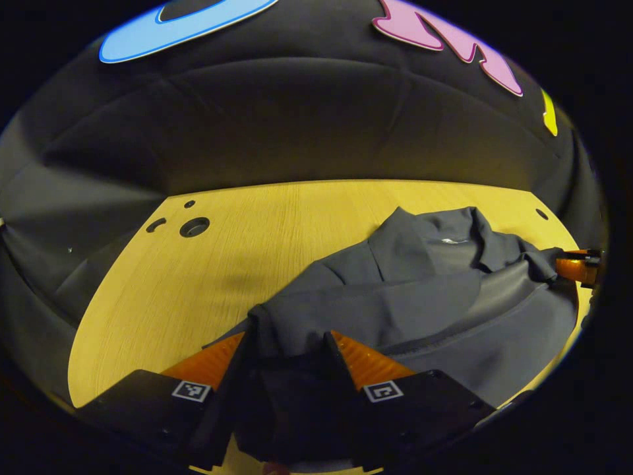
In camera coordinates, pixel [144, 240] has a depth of 0.276 metres.
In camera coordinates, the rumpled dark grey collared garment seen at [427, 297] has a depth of 0.179 metres.
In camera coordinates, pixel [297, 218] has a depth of 0.311 metres.
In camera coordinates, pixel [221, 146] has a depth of 0.285 metres.
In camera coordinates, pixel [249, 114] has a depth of 0.242 metres.
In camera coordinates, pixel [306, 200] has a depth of 0.348 metres.
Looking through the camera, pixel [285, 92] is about 0.218 metres away.
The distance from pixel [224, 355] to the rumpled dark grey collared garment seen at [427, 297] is 0.182 metres.
